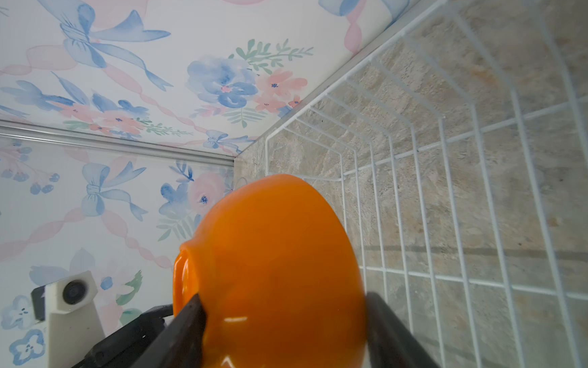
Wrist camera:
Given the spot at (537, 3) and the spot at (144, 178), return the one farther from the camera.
The farther one is the spot at (144, 178).

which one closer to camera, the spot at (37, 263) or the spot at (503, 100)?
It's the spot at (503, 100).

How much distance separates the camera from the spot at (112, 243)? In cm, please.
Roughly 62.1 cm from the viewpoint.

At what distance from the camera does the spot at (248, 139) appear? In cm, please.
Its depth is about 68.6 cm.

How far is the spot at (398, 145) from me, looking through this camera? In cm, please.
The camera is 27.6 cm from the spot at (398, 145).

